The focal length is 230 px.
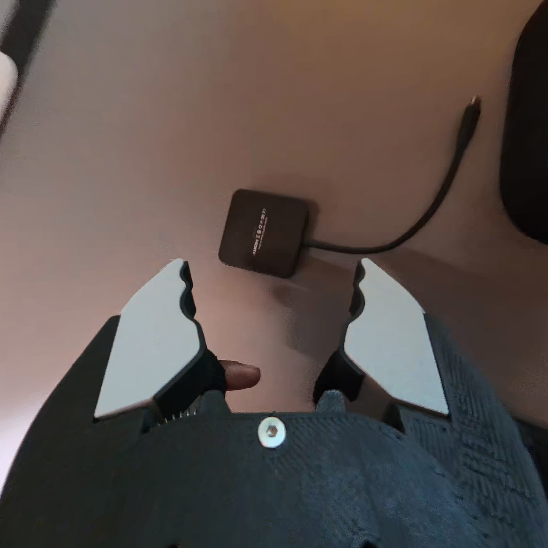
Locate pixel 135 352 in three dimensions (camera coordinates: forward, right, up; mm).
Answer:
(71, -43, -24)

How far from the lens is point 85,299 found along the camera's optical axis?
8.21 inches

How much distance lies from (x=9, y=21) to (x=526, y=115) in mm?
476

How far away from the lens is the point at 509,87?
0.166 metres

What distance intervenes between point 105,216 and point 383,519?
260 mm

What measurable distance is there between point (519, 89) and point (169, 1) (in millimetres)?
298

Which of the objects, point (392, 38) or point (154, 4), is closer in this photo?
point (392, 38)

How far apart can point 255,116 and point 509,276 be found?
0.748 feet

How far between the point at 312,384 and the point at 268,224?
0.419 feet

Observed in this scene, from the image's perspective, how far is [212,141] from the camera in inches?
7.84

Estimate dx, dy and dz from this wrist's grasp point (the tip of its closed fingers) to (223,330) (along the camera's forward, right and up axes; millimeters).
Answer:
(45, -41, -56)

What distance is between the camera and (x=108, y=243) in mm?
208

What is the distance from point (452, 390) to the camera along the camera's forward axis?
0.061 metres

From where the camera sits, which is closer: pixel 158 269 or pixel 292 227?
pixel 292 227

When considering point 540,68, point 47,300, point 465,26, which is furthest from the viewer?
point 47,300

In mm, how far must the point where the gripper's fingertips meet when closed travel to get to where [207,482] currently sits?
113

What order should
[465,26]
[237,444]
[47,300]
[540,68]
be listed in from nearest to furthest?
[237,444], [540,68], [465,26], [47,300]

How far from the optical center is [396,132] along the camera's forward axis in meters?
0.177

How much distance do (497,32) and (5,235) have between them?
45.2cm

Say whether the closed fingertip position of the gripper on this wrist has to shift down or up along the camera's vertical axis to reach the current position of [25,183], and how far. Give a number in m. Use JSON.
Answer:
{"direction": "up", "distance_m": 0.079}

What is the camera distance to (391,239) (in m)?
0.174

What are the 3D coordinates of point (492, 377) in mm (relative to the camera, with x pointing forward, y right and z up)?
(159, 151, -71)

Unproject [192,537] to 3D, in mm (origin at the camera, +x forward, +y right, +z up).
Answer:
(37, -13, -42)

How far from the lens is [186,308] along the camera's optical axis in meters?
0.094

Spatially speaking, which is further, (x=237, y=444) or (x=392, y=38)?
(x=392, y=38)

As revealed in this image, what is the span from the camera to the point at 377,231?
175mm

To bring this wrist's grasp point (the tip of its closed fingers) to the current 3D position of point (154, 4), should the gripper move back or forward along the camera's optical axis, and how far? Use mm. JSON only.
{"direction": "forward", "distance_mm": 71}
